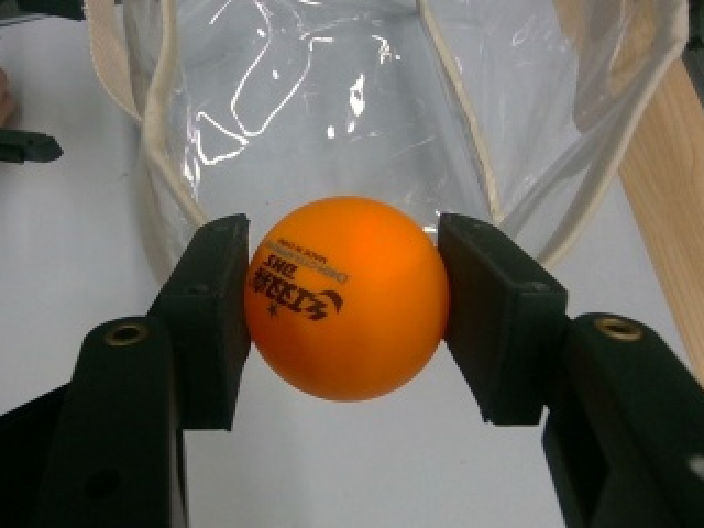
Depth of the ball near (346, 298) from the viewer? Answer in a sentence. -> It's about 8.8 centimeters away.
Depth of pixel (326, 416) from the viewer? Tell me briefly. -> Approximately 32.0 centimeters.
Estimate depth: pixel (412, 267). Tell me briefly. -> 9.3 centimeters, roughly.
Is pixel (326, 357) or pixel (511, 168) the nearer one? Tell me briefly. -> Pixel (326, 357), I think.
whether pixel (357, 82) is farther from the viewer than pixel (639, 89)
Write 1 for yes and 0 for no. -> 1
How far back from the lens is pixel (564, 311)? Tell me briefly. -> Depth: 7.9 centimeters.
